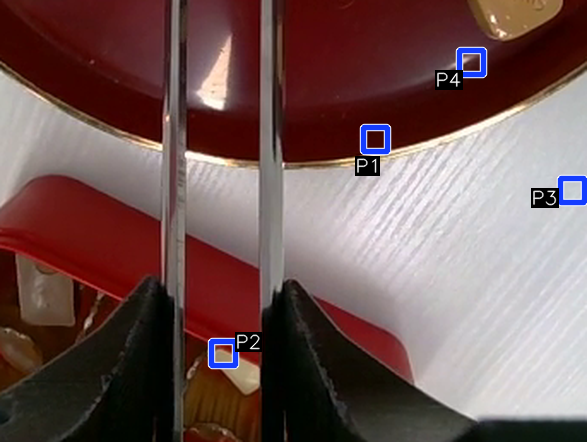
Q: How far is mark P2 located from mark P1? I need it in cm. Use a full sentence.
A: Mark P2 and mark P1 sit about 10.5 centimeters from each other.
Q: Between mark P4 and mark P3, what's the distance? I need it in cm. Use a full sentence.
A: As the crow flies, mark P4 to mark P3 is 6.6 centimeters.
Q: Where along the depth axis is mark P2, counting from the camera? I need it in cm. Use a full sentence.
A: Measured from the camera, mark P2 is 26.9 centimeters away.
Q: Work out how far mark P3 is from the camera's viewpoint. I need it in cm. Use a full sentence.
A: The camera sees mark P3 at a depth of 26.1 centimeters.
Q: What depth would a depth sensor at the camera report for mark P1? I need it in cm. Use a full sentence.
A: The z-distance from the camera to mark P1 is 23.2 centimeters.
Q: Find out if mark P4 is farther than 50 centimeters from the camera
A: nope
